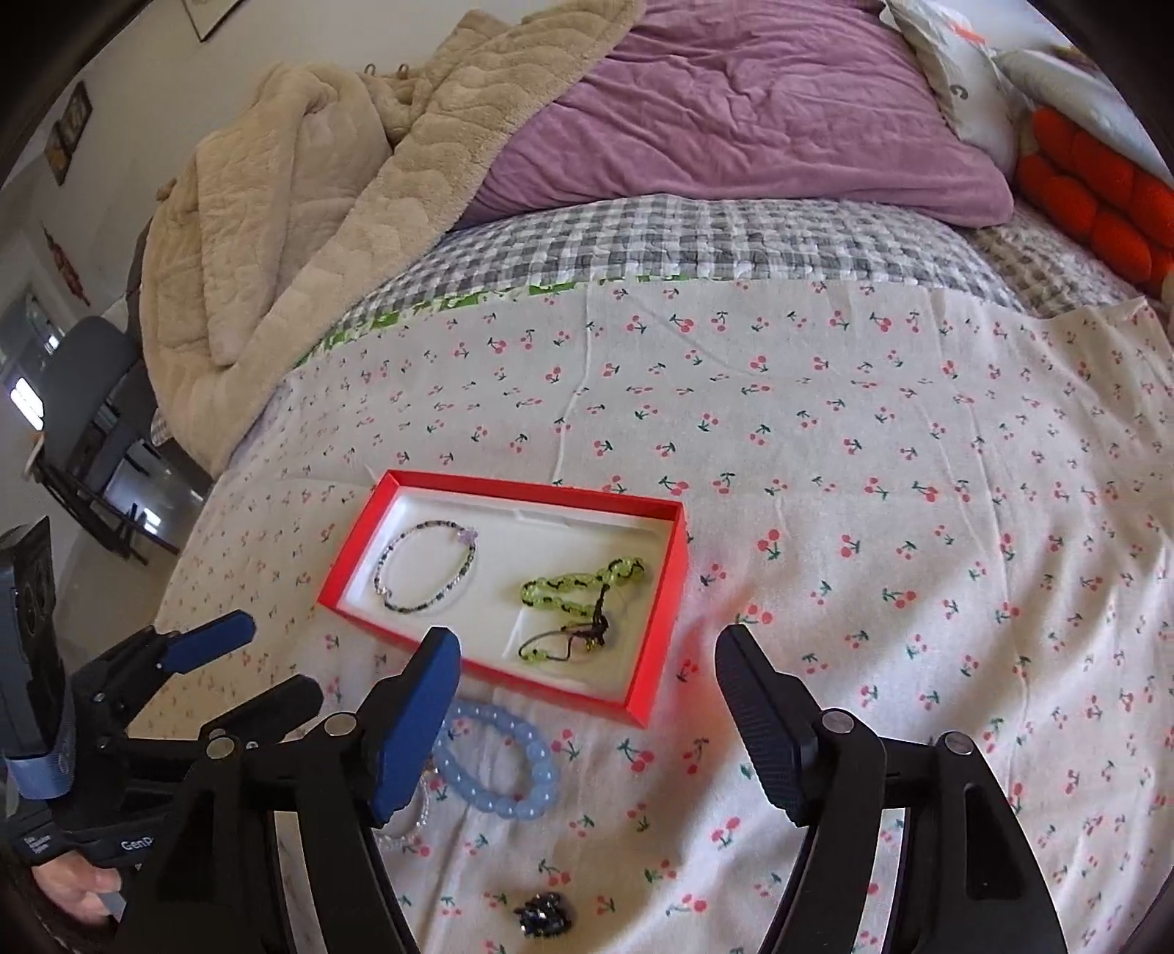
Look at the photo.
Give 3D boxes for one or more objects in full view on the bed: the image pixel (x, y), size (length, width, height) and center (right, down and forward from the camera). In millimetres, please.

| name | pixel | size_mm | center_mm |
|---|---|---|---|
| red box | [636, 704] | [187, 99, 53] | [-48, 53, 219] |

